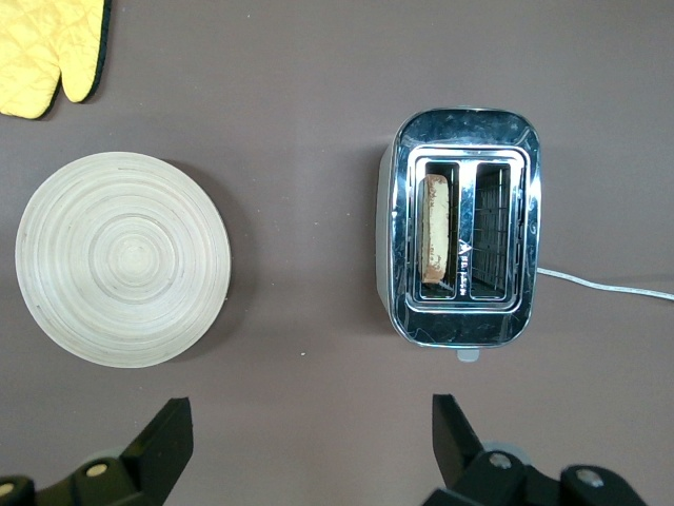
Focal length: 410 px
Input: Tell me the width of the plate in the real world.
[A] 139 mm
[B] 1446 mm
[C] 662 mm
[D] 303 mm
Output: D
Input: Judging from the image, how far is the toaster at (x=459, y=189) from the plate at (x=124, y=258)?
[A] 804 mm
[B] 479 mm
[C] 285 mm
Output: B
